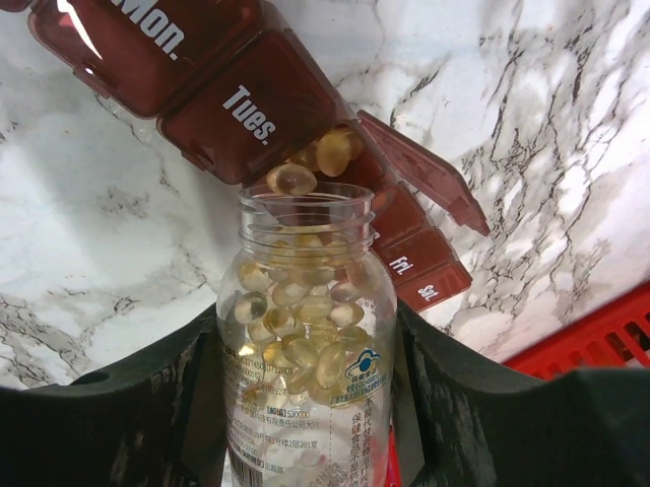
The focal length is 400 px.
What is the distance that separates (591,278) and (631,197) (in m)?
0.078

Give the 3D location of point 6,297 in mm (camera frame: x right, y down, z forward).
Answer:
(-129, 21, 159)

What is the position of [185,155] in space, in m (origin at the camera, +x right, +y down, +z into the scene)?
(-0.037, -0.023, 0.103)

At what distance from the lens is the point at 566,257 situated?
0.748ft

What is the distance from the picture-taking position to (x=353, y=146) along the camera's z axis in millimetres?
109

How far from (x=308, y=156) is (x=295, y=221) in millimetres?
21

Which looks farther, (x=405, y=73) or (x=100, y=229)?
(x=100, y=229)

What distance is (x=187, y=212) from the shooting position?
145mm

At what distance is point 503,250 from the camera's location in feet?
0.684

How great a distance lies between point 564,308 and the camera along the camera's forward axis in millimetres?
283

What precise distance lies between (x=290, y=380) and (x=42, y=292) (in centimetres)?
12.7

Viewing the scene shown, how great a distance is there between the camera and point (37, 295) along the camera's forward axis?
0.161 metres

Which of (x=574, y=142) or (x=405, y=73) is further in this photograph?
(x=574, y=142)

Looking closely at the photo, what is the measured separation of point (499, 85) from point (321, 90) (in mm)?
70

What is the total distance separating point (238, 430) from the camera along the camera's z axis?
4.06 inches

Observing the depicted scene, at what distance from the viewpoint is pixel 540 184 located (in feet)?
0.573

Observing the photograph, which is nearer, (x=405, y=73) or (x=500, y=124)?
(x=405, y=73)
